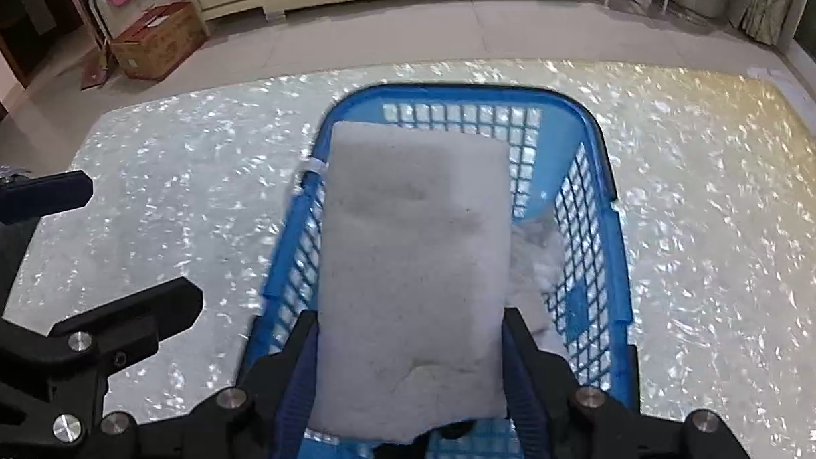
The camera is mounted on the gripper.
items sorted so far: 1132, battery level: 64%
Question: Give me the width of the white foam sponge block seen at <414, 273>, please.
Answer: 2.1 inches

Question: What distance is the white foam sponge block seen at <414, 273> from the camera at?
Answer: 4.4 inches

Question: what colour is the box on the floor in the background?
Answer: it's brown.

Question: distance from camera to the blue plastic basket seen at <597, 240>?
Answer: 8.1 inches

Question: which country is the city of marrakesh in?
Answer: morocco

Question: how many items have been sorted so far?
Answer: 1132 items

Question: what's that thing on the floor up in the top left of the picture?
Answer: a cardboard box

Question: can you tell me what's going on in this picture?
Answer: a black gripper is holding a pale rectangular pad over a blue plastic basket on a table with a shiny, mottled covering.

